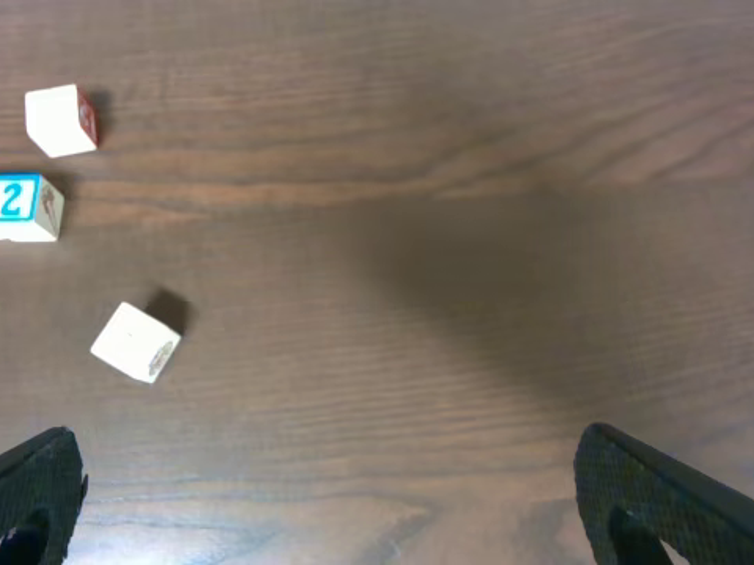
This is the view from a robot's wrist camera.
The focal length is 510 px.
The cube near (134,346) is approximately 37 mm in width.
Looking through the camera, the cube near (134,346) is about 262 mm away.
